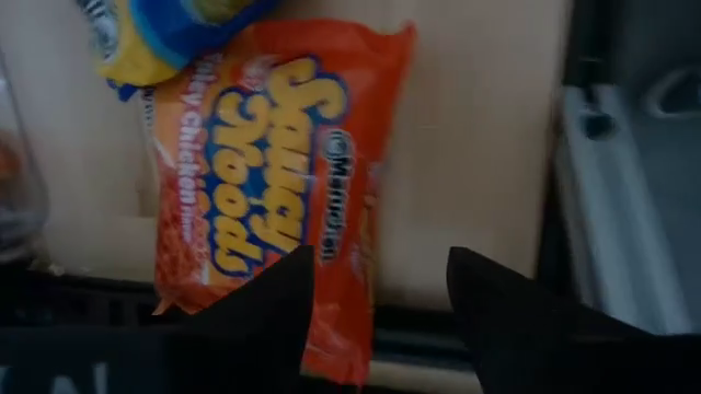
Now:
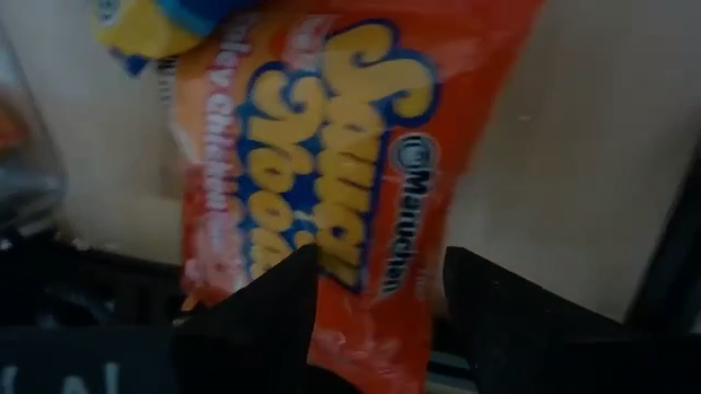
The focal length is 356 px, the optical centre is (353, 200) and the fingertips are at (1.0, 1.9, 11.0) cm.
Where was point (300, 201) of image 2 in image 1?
[253, 189]
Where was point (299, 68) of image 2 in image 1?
[251, 89]
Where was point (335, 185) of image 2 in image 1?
[279, 172]
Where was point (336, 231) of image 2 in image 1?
[281, 209]
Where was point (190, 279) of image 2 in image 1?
[163, 275]
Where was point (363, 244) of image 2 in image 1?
[302, 219]
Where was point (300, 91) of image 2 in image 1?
[251, 105]
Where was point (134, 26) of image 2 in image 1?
[128, 61]
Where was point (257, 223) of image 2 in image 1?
[220, 211]
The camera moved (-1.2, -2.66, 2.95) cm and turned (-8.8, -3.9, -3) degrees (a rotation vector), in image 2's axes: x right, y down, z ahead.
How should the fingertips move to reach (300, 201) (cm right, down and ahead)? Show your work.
In image 1: (253, 189)
Lens distortion: small
Corrected for the turn = (253, 189) rotated by (8.8, 3.9, 3) degrees = (279, 130)
Disparity in y = 130 - 201 = -71 px
Pixels from centre = 130 - 200 = -70 px
Depth = (focal length * move down - pixels from centre * move ahead) / disparity = (356 * (-2.66) - (-70) * 2.95) / (-71) = (-946.96 - (-206.5)) / (-71) = -740.46 / (-71) = 10.4 cm
Right of the camera = (x - centre x) * depth / focal length = (300 - 353) * 10.4 / 356 = -1.5 cm
Down from the camera = (y - centre y) * depth / focal length = (201 - 200) * 10.4 / 356 = 0.0 cm
Offset = (right, down, depth) - fingertips = (-1.5, 0.0, 10.4) - (1.0, 1.9, 11.0) = (-2.5, -1.9, -0.6) cm
If I closed now, would that point be between the fingertips? no
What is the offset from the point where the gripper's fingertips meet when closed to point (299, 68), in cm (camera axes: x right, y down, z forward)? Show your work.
In image 1: (251, 89)
Lens distortion: small
Corrected for the turn = (251, 89) rotated by (8.8, 3.9, 3) degrees = (279, 23)
Disparity in y = 23 - 68 = -45 px
Pixels from centre = 23 - 200 = -177 px
Depth = (focal length * move down - pixels from centre * move ahead) / disparity = (356 * (-2.66) - (-177) * 2.95) / (-45) = (-946.96 - (-522.15)) / (-45) = -424.81 / (-45) = 9.4 cm
Right of the camera = (x - centre x) * depth / focal length = (299 - 353) * 9.4 / 356 = -1.4 cm
Down from the camera = (y - centre y) * depth / focal length = (68 - 200) * 9.4 / 356 = -3.5 cm
Offset = (right, down, depth) - fingertips = (-1.4, -3.5, 9.4) - (1.0, 1.9, 11.0) = (-2.4, -5.4, -1.6) cm
If I closed now, would that point be between the fingertips? no
